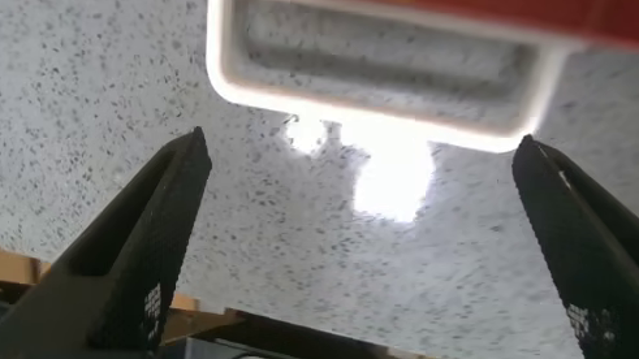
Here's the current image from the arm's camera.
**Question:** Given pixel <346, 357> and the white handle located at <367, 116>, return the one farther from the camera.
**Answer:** It would be pixel <346, 357>.

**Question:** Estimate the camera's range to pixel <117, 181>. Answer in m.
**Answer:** 0.270 meters, roughly.

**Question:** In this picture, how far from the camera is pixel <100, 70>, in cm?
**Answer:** About 24.0 centimeters from the camera.

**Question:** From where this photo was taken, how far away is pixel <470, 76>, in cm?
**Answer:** About 21.3 centimeters from the camera.

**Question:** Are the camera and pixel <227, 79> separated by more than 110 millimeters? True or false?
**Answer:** True.

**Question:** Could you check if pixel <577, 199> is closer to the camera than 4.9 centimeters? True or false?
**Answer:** False.

